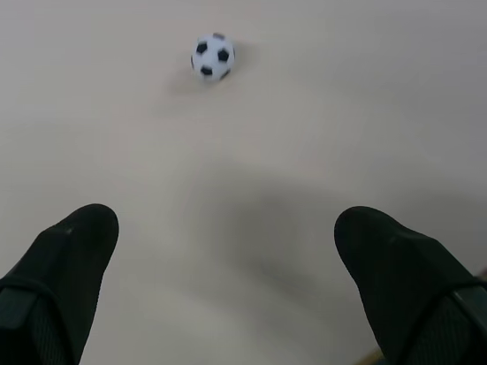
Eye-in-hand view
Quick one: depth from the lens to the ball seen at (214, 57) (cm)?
18.6

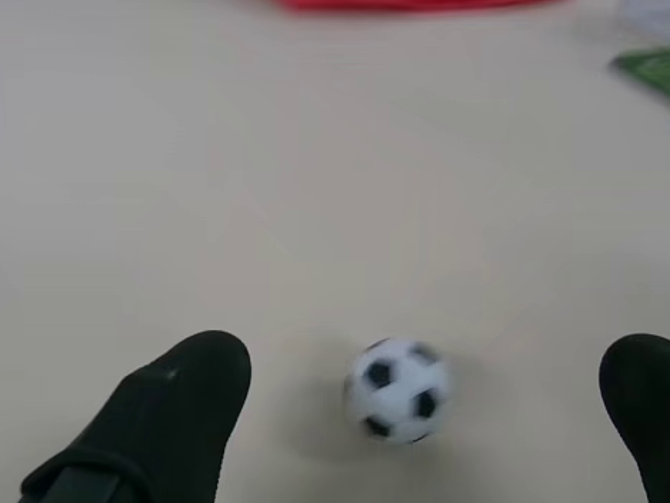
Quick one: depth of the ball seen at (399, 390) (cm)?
11.7

